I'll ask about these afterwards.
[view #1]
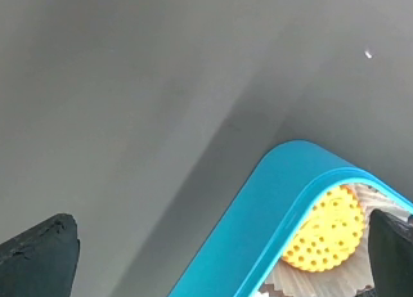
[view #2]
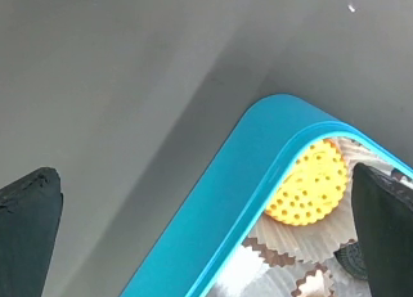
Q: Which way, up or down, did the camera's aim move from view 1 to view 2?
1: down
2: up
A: 1
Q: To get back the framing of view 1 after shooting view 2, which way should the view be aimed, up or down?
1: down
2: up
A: 2
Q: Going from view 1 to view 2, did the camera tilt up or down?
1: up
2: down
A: 2
